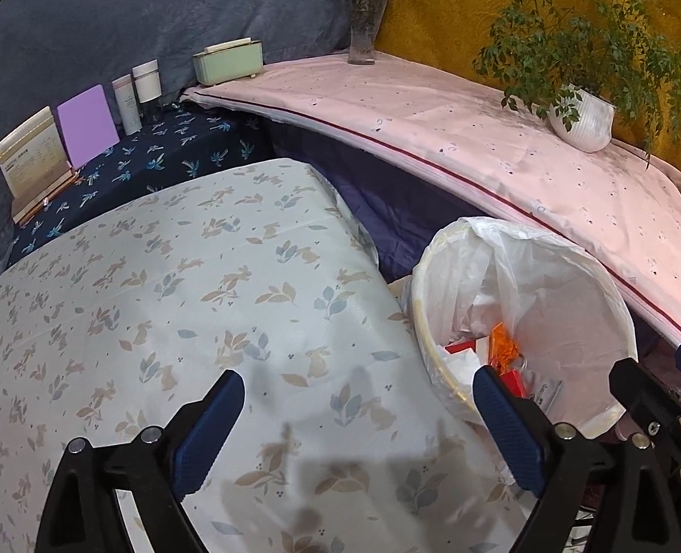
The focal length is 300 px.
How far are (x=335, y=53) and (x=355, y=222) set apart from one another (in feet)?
3.027

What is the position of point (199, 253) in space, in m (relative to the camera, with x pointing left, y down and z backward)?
(0.143, -0.024, -0.286)

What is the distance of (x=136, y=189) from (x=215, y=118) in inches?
11.59

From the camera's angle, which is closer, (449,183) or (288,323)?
(288,323)

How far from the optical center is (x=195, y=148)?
1.947 ft

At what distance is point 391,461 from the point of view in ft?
0.531

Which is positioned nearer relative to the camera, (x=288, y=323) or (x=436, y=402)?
(x=436, y=402)

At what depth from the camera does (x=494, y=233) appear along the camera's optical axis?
291 mm

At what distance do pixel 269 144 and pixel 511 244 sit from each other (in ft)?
2.188

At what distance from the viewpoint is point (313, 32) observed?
33.78 inches

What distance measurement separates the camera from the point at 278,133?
720mm

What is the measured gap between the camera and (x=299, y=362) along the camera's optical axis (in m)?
0.209

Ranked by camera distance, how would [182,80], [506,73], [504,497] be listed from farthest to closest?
[182,80], [506,73], [504,497]

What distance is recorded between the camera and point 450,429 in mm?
171

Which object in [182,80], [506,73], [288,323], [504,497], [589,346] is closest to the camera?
[504,497]

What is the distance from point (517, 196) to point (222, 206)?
13.80 inches

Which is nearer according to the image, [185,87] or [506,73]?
[506,73]

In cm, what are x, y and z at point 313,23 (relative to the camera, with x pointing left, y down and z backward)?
(11.5, -92.7, -82.4)

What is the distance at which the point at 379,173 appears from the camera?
59.9 cm

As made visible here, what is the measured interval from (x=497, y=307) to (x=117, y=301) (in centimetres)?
45.1

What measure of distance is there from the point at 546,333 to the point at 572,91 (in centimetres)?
49.3

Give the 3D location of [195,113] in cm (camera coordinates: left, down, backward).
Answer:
(42.8, -47.7, -72.5)

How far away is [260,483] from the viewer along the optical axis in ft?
0.503
